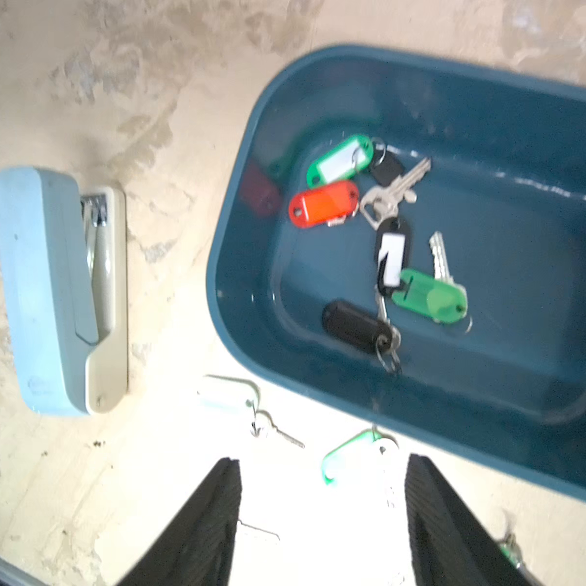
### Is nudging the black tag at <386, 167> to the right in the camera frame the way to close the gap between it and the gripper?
no

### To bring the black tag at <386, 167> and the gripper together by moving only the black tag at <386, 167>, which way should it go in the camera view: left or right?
left

